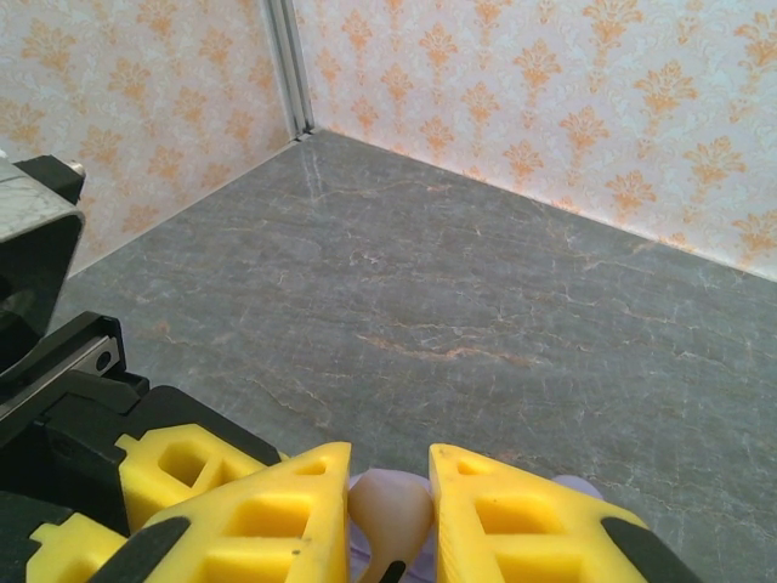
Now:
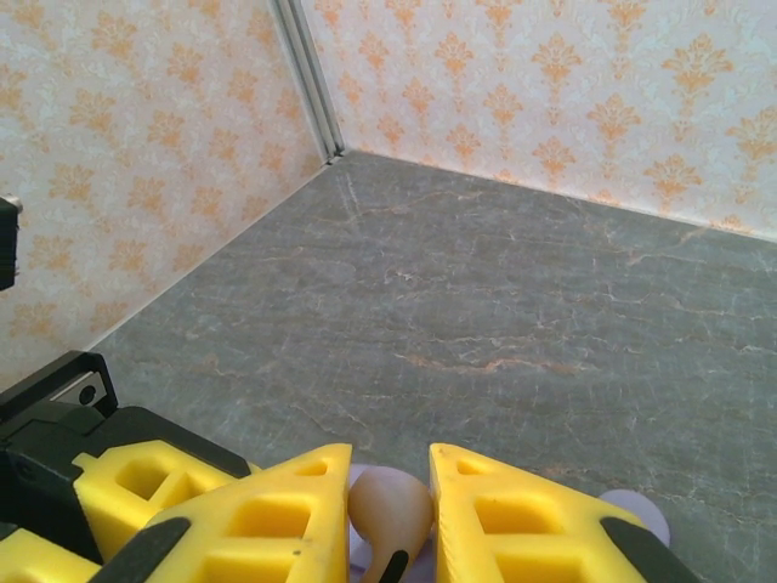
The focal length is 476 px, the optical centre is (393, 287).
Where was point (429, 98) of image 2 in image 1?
[407, 87]
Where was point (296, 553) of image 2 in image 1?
on the gripper
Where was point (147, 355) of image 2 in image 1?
hidden
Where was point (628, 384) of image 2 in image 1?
[578, 379]
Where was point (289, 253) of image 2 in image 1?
[252, 225]
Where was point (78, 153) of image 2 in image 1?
[27, 91]
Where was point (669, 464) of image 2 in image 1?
[611, 455]
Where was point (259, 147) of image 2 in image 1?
[226, 113]
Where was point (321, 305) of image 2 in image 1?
[283, 280]
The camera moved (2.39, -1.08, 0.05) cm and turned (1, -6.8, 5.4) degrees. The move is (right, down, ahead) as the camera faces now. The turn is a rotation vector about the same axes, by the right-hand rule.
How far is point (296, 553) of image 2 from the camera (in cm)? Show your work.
Same point in image 1: it moves with the camera, so can't triangulate
Depth ≈ 5.7 cm
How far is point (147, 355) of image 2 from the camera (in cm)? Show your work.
Same point in image 1: hidden, so can't triangulate
Depth ≈ 57.0 cm
